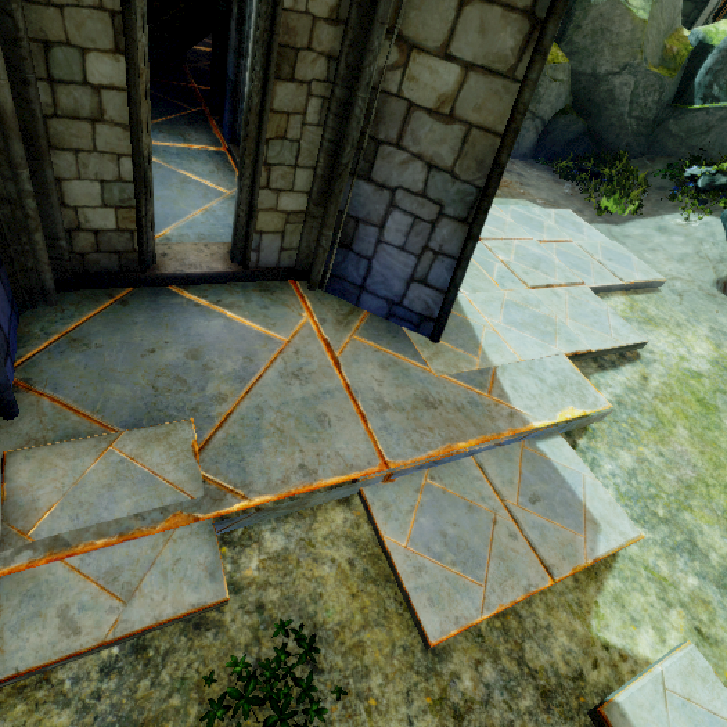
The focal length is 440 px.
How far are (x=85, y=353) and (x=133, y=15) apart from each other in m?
2.32

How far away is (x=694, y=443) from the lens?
5009 millimetres

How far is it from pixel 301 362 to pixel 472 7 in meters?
2.87

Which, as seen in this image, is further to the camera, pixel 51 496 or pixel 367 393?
pixel 367 393

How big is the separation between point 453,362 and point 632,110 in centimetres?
966

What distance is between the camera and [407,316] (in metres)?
4.52

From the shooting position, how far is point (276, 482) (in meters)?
3.06

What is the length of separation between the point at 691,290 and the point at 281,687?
8660mm

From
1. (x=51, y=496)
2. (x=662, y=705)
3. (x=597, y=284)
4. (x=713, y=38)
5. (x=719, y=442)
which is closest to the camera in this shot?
(x=51, y=496)

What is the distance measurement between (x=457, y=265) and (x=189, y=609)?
3.24 meters

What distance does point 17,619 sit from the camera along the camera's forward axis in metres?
2.21

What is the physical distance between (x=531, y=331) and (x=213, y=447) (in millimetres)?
3795

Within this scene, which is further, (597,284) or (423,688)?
(597,284)

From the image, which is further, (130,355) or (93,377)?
(130,355)

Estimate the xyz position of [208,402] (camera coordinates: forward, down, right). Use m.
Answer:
(3.33, 0.28, -1.18)

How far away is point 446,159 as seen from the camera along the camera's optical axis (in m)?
3.47

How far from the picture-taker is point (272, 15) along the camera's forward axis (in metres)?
2.86

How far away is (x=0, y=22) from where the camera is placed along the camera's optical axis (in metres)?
2.28

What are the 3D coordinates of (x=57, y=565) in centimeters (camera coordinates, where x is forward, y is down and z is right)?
(239, 108, -165)

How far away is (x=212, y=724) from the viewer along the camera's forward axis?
7.49ft

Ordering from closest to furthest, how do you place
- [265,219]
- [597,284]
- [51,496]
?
[51,496]
[265,219]
[597,284]

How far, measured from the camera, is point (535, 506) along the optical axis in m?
3.72

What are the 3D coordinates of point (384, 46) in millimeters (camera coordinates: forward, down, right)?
(3099, -2323, 150)
